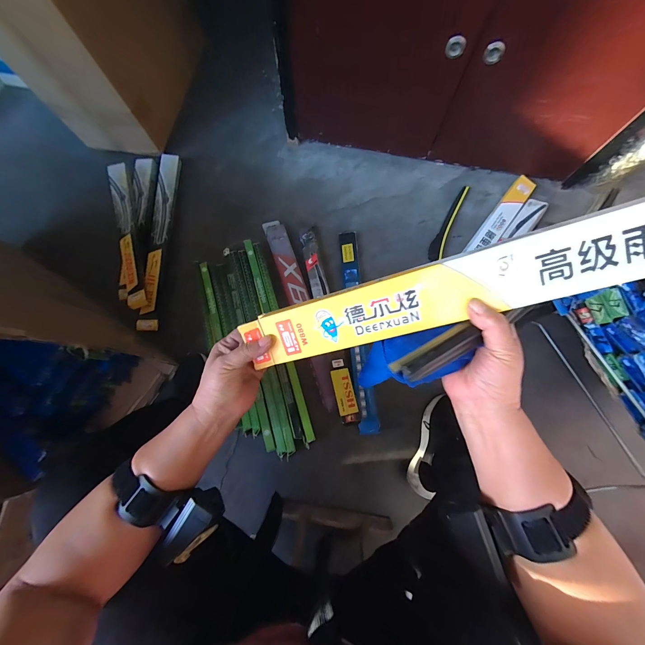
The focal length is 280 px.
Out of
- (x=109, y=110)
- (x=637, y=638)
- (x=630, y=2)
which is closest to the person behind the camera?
(x=637, y=638)

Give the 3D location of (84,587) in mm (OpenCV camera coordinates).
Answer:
(-210, 235, 247)

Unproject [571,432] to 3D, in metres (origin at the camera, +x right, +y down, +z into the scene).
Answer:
(0.668, 0.294, 0.750)

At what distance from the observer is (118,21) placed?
0.73 metres

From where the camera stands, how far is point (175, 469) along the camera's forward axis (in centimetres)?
28.2

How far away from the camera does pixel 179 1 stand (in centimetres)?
86.2

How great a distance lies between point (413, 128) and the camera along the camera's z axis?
0.86 m

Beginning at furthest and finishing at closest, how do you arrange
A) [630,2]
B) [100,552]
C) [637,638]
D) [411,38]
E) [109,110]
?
[109,110], [411,38], [630,2], [100,552], [637,638]

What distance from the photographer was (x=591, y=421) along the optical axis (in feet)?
2.37

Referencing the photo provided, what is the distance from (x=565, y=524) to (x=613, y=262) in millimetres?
209

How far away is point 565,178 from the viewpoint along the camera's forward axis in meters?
0.87

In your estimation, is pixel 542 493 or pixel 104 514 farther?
pixel 104 514

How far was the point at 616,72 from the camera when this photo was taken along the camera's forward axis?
616 millimetres

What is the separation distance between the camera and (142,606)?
290 mm

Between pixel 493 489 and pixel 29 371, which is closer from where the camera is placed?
pixel 493 489

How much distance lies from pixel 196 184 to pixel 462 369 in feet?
3.21

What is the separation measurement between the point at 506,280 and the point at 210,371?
299 mm

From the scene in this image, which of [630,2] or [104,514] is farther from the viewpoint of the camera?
[630,2]

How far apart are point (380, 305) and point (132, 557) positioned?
0.35m

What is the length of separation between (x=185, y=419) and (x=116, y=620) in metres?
0.21

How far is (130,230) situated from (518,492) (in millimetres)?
1008

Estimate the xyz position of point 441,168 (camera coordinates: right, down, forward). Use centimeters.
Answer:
(39.3, -51.1, 92.7)

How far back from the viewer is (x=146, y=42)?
808 mm
